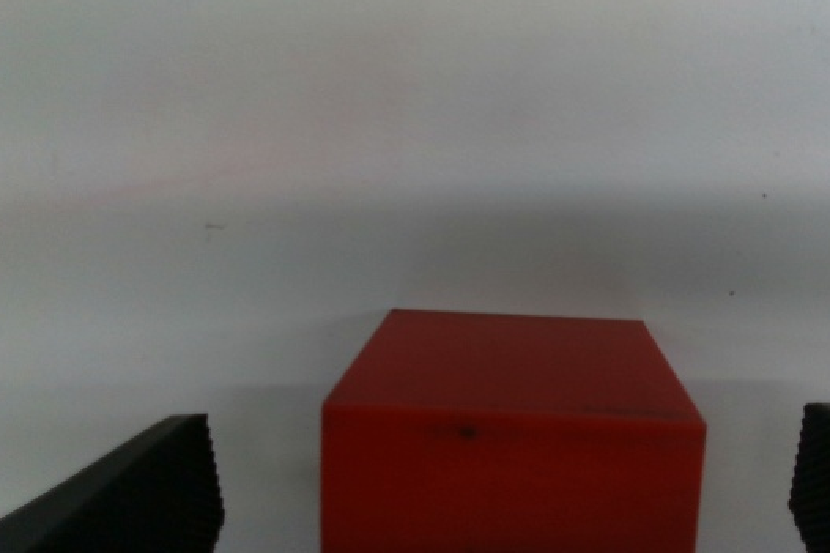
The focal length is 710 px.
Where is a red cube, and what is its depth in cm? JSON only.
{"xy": [514, 435], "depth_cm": 10.2}
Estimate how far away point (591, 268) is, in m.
0.15
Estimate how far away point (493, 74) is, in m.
0.14
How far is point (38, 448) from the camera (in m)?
0.16
